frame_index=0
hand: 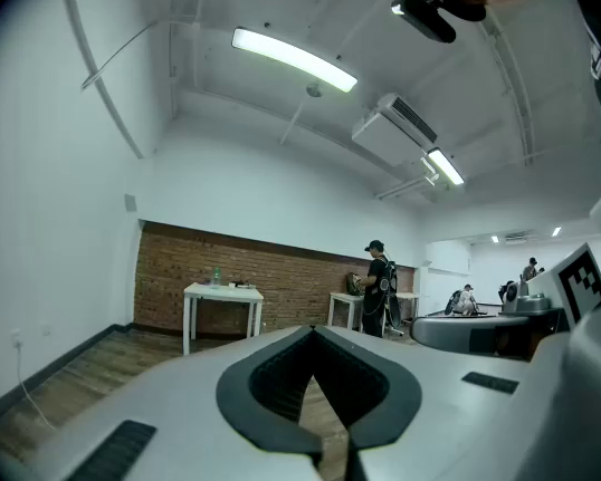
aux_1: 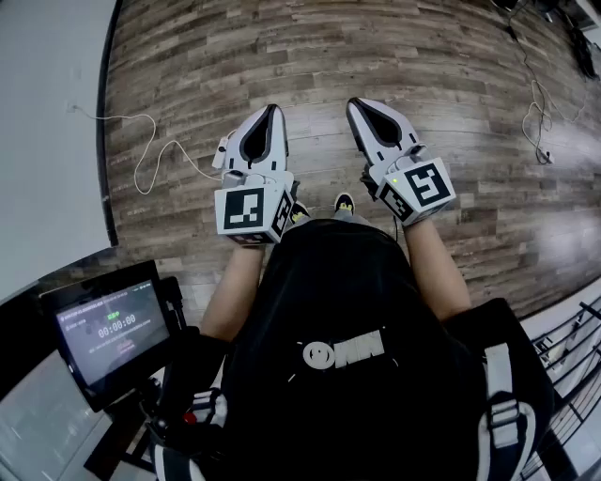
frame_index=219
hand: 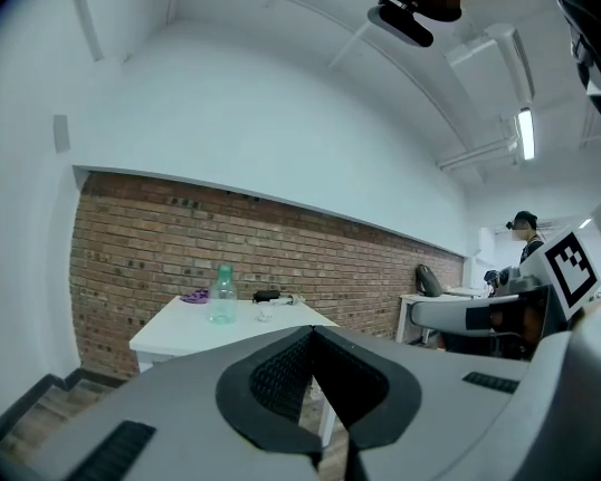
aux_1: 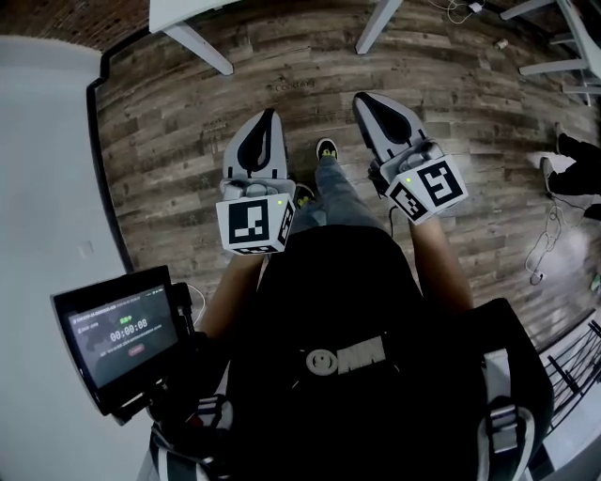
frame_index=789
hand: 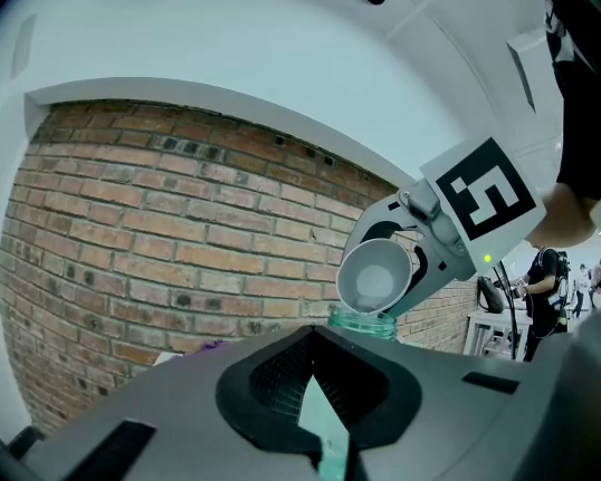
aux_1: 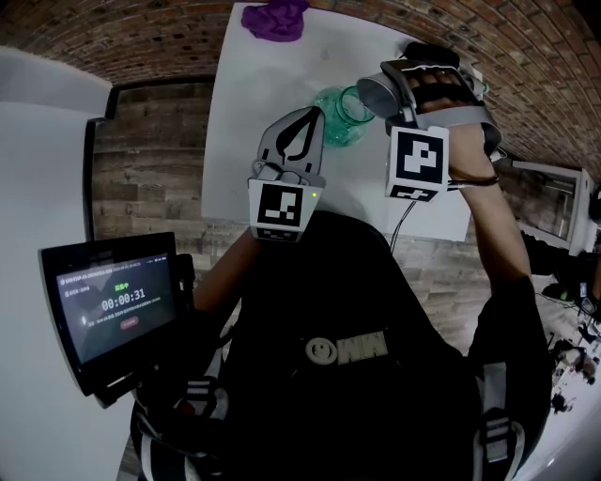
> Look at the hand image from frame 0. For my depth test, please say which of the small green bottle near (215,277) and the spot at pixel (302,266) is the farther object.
The spot at pixel (302,266).
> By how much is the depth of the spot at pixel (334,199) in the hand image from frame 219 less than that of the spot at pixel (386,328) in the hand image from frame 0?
1.71 m.
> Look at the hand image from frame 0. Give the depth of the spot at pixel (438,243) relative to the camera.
3.97 m.
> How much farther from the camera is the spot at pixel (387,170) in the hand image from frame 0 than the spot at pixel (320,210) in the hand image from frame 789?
2.36 m.
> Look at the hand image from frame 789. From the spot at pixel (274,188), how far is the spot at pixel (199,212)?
0.22 m.
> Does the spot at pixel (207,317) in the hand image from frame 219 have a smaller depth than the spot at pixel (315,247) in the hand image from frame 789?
No.
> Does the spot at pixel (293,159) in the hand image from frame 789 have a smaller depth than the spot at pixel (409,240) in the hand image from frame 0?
Yes.
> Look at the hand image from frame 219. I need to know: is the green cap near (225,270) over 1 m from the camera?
No.
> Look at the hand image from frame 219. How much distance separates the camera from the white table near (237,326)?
0.63 m.
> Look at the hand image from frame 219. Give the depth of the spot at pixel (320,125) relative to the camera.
1.23 m.
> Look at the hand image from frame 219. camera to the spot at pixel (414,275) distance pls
1.85 m.
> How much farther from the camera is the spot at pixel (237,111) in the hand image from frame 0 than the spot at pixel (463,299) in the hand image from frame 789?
1.05 m.
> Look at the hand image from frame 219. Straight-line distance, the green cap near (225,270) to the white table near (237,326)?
0.23 m.
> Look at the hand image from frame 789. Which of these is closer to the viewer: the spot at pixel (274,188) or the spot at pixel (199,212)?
The spot at pixel (199,212).
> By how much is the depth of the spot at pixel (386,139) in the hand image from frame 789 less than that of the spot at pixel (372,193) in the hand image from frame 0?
2.81 m.
